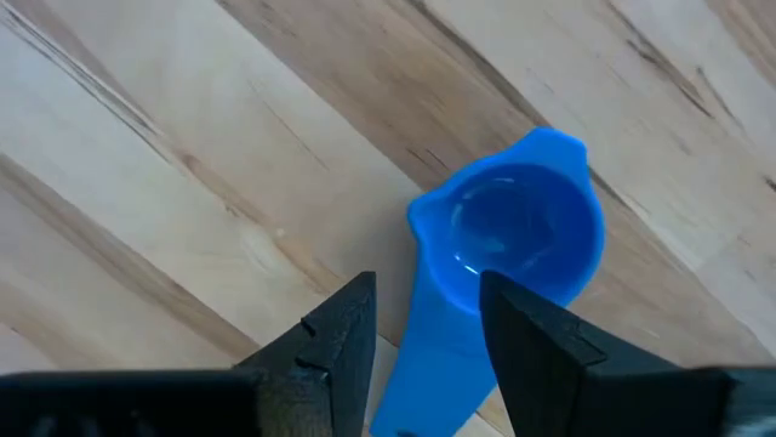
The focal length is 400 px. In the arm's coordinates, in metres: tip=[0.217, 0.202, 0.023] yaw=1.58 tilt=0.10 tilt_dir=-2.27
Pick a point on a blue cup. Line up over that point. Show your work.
Blue cup: at (515, 237)
Where the gripper would land: (433, 271)
Offset right in the picture ≈ 0.028 m
Offset up in the picture ≈ 0.005 m
Picture right, in the arm's axes = (cos(yaw), sin(yaw)) = (cos(1.58), sin(1.58)) = (-0.009, 1.000)
Picture up, in the arm's axes = (-sin(yaw), cos(yaw)) = (-1.000, -0.009)
Move = offset right · picture right + offset up · picture up = 0.028 · (-0.009, 1.000) + 0.005 · (-1.000, -0.009) = (-0.005, 0.028) m
Target = tip + move = (0.217, 0.202) + (-0.005, 0.028) = (0.212, 0.230) m
Length of the move = √((-0.005)² + 0.028²) = 0.028 m
Lined up before the move (within 0.02 m)? 0.028 ≥ 0.02, so no
